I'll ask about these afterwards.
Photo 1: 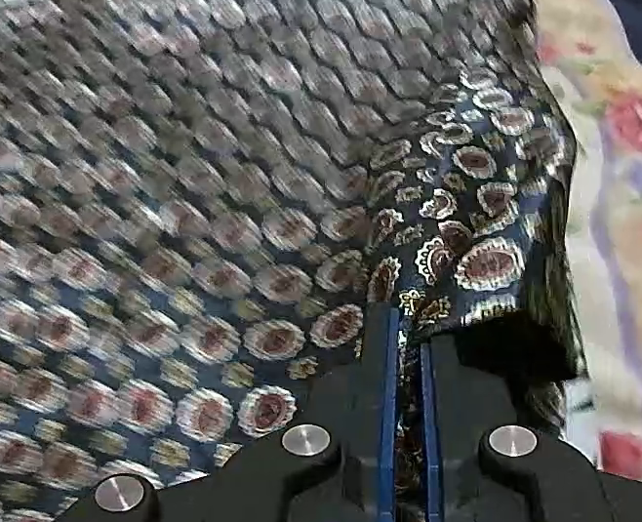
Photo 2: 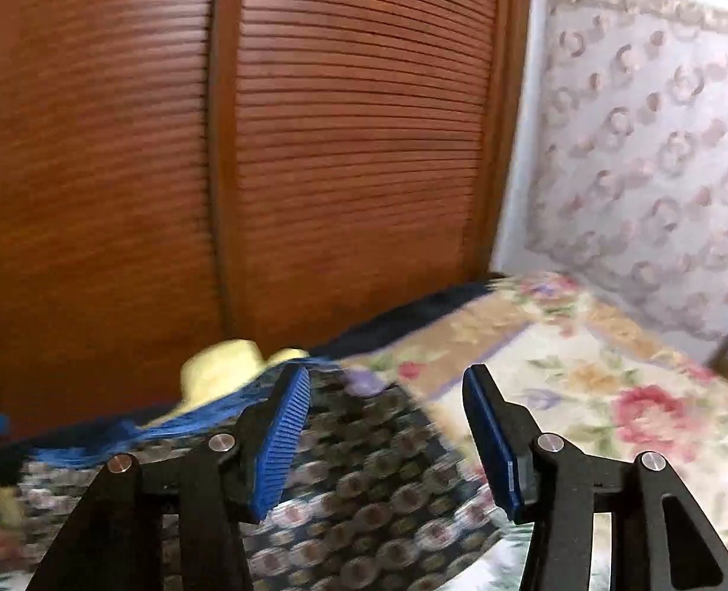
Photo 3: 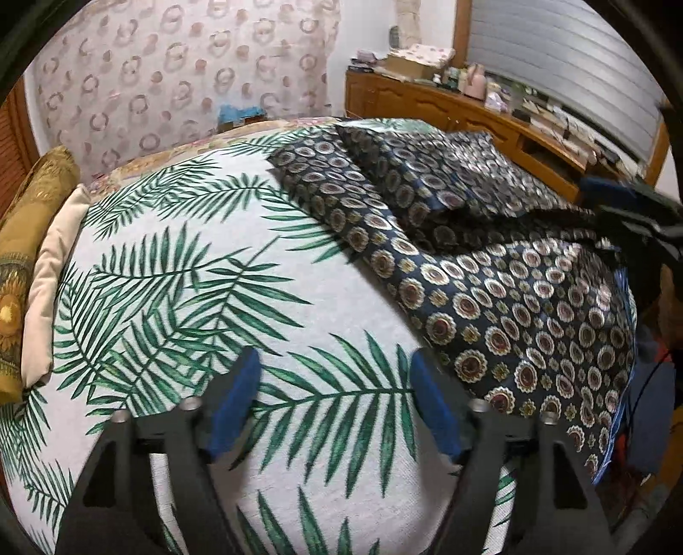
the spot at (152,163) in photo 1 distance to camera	8.8 inches
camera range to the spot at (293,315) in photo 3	5.5 inches
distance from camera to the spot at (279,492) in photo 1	2.9 inches
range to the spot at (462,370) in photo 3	4.3 inches
